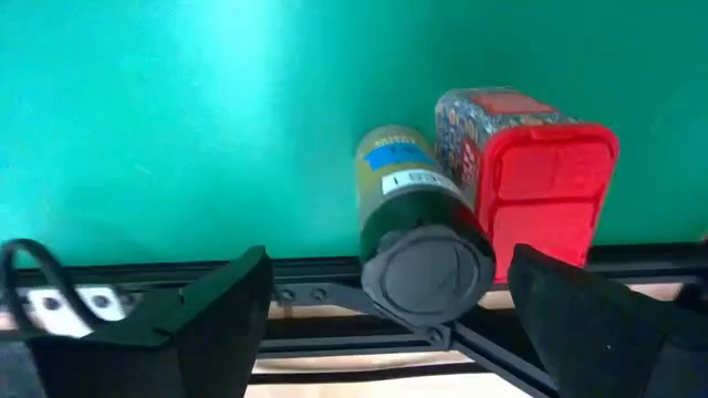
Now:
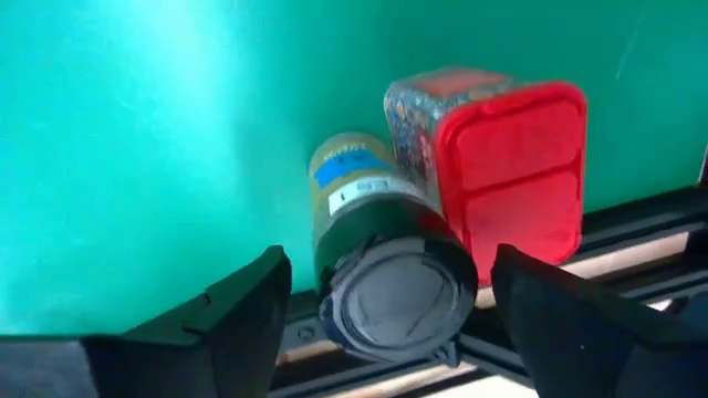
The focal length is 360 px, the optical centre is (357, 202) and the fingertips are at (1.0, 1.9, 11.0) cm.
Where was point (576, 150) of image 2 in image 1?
[600, 186]
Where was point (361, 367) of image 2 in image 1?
[354, 337]
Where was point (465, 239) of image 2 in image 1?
[490, 239]
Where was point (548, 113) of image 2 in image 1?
[584, 149]
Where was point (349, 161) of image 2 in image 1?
[400, 152]
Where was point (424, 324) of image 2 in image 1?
[441, 299]
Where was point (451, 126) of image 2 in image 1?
[501, 143]
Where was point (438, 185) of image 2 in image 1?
[477, 189]
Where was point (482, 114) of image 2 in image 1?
[529, 138]
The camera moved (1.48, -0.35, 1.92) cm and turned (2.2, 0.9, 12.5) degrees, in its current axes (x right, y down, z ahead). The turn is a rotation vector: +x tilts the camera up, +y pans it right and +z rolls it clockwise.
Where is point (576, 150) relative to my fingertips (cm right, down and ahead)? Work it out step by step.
Same point in image 1: (600, 186)
Lens distortion: small
With the camera's turn undone = (600, 186) rotated by (-2.2, -0.9, -12.5) degrees = (583, 149)
Parallax in x = 583 - 576 = 7 px, too small to triangulate
Estimated depth ≈ 11.2 cm
Right of the camera = (x - centre x) × depth / focal length = (576 - 357) × 11.2 / 360 = 6.8 cm
Down from the camera = (y - centre y) × depth / focal length = (150 - 202) × 11.2 / 360 = -1.6 cm
From the fingertips = (right, down, depth) - fingertips = (6.8, -1.6, 11.2) - (1.0, 1.9, 11.0) = (5.8, -3.5, 0.2) cm
Would closing now pinch that exact spot? no
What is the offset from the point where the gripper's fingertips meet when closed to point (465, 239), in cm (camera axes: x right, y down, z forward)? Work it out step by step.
Same point in image 1: (490, 239)
Lens distortion: small
With the camera's turn undone = (490, 239) rotated by (-2.2, -0.9, -12.5) degrees = (490, 224)
Parallax in x = 490 - 465 = 25 px
Pixels from centre = 490 - 357 = 133 px
Depth = (focal length × move right - pixels from centre × move ahead) / parallax = (360 × 1.48 - 133 × 1.92) / 25 = (532.8 - 255.36) / 25 = 277.44 / 25 = 11.1 cm
Right of the camera = (x - centre x) × depth / focal length = (465 - 357) × 11.1 / 360 = 3.3 cm
Down from the camera = (y - centre y) × depth / focal length = (239 - 202) × 11.1 / 360 = 1.1 cm
From the fingertips = (right, down, depth) - fingertips = (3.3, 1.1, 11.1) - (1.0, 1.9, 11.0) = (2.3, -0.8, 0.1) cm
Would closing now pinch that exact spot? maybe
